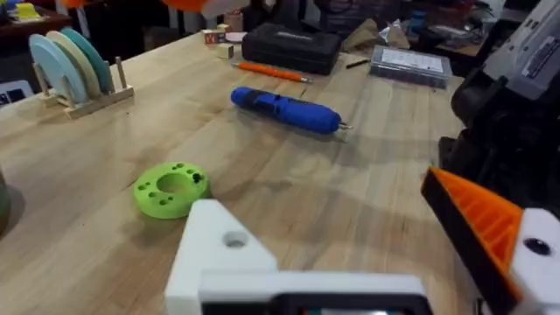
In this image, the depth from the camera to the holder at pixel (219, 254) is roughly 4.9 inches.
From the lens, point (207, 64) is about 30.3 inches away.
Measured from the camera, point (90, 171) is 16.5 inches away.
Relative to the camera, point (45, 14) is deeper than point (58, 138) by 35.2 inches.
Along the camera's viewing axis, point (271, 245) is 13.8 inches out.
